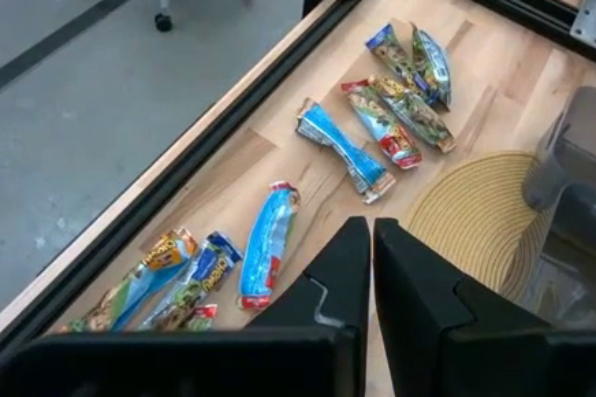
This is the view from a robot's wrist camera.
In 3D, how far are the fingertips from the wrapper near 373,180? about 36.3 cm
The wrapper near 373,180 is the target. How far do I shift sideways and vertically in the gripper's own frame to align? 3.4 cm to the right; 12.6 cm down
